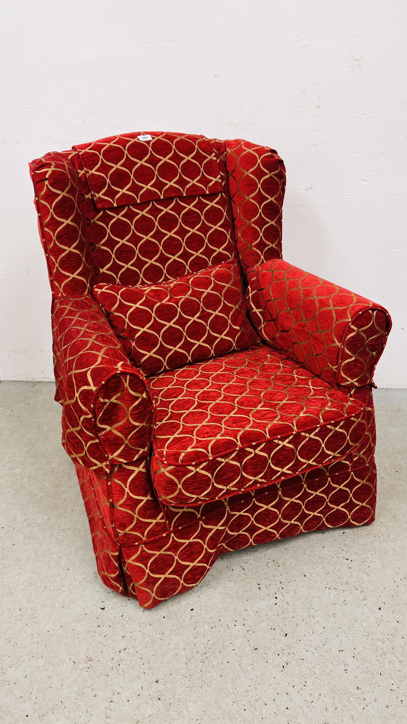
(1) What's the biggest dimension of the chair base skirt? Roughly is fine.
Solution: 74 centimetres.
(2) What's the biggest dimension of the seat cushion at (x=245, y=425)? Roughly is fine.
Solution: 52 centimetres.
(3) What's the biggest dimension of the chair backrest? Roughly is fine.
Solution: 73 centimetres.
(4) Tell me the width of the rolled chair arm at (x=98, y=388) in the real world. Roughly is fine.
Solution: 20 centimetres.
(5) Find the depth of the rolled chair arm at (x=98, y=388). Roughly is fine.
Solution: 157 centimetres.
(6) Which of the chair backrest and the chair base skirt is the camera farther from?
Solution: The chair backrest.
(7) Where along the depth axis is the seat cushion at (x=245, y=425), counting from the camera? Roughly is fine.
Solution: 171 centimetres.
